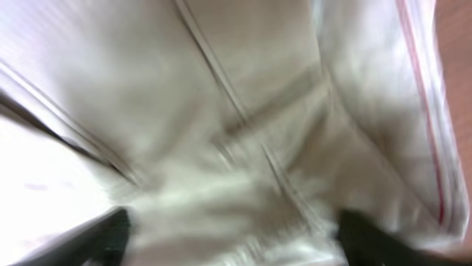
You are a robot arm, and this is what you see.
Distance from the fingertips to the cloth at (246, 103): 5.8 centimetres.
